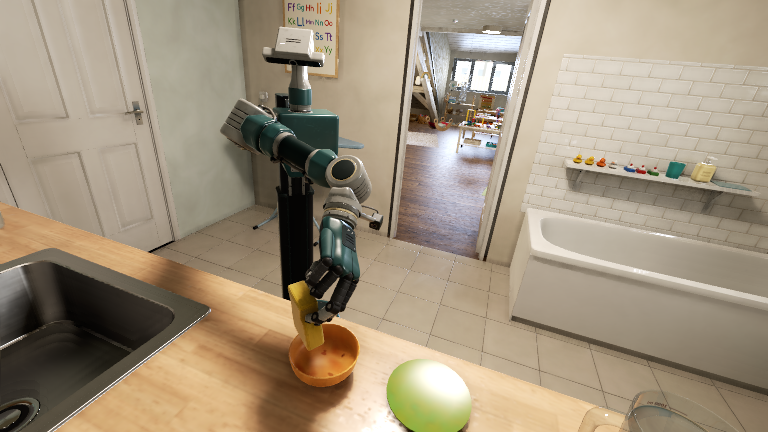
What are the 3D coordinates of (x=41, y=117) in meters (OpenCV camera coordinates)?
(-1.833, -0.527, 1.723)

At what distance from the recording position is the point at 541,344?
191.5 centimetres

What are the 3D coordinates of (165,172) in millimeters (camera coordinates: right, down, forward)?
(-1638, -326, 2413)

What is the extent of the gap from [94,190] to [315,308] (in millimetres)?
2317

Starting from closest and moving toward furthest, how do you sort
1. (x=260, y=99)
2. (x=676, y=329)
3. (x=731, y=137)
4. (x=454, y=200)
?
(x=676, y=329), (x=731, y=137), (x=260, y=99), (x=454, y=200)

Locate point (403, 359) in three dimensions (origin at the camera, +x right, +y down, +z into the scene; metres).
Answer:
(0.036, 0.268, 0.600)

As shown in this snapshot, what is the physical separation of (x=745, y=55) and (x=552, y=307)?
1742 mm

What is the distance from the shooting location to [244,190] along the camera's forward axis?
127.36 inches

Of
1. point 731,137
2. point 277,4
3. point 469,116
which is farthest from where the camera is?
point 469,116

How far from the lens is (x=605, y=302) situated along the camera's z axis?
5.934 ft

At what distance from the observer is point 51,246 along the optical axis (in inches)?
32.85

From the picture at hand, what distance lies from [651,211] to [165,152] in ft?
11.37

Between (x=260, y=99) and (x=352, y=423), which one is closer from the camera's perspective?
(x=352, y=423)

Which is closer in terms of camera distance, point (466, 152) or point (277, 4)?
point (277, 4)

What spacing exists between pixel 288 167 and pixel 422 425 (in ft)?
2.85

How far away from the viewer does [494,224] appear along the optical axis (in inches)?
106.62

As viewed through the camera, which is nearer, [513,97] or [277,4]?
[513,97]

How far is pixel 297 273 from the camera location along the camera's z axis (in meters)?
1.46

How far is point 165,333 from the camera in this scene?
605 millimetres

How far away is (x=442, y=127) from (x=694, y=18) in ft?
24.77

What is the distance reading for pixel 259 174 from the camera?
3.26 metres

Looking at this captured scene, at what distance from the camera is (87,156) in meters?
1.95

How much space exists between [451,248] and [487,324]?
37.65 inches
